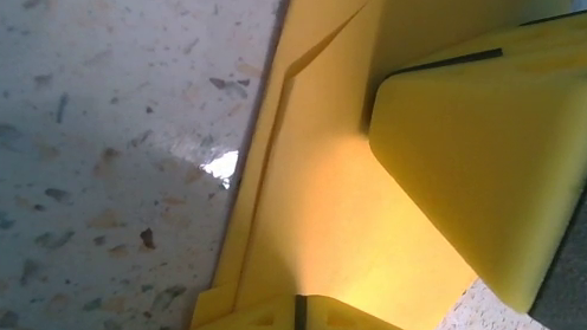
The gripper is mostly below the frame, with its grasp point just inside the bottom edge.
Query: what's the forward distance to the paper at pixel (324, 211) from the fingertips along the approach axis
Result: 0.8cm.
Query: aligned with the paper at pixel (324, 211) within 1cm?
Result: No.
